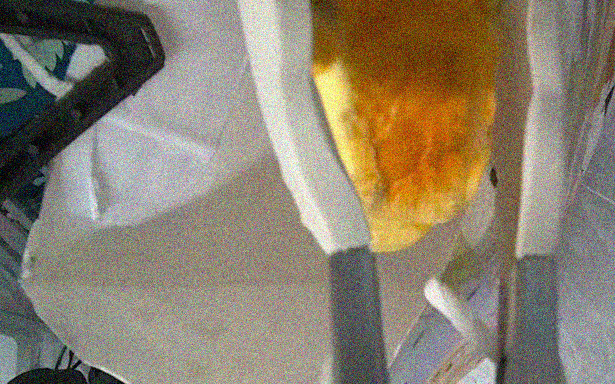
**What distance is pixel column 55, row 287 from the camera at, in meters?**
0.195 metres.

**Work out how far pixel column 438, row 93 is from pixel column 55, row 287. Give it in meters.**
0.152 metres.

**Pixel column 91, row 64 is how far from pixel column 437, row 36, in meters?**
0.125 metres.

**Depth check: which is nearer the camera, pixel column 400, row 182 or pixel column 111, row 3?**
Pixel column 400, row 182.

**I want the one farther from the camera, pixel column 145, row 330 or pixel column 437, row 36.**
Pixel column 145, row 330.

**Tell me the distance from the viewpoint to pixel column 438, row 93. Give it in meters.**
0.104 metres.

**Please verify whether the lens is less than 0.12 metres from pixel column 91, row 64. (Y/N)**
N.

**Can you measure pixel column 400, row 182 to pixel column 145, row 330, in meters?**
0.119 metres.

